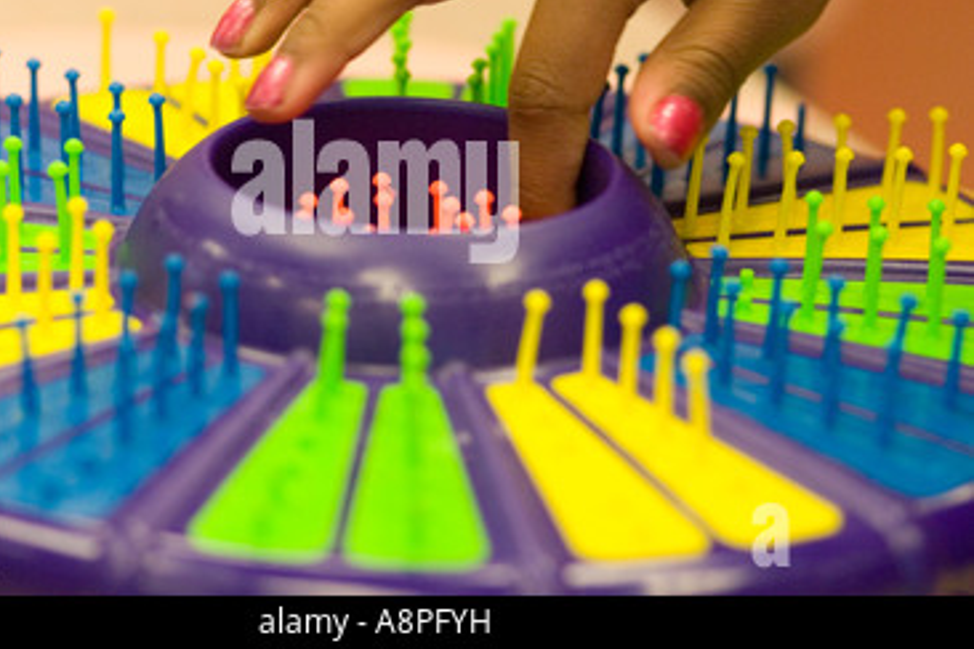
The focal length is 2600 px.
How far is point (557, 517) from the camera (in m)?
0.422
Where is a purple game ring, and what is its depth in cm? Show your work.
Location: (403, 259)
Opposite edges: (137, 216), (685, 254)
Size in the image = √((685 − 137)² + (254 − 216)²) = 549 px
Actual size ≈ 10.0 cm
Depth = focal length × actual size / size in the image = 2600 × 10.0 / 549 = 47.4 cm
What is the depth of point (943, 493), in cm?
43.5
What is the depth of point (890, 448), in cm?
44.9
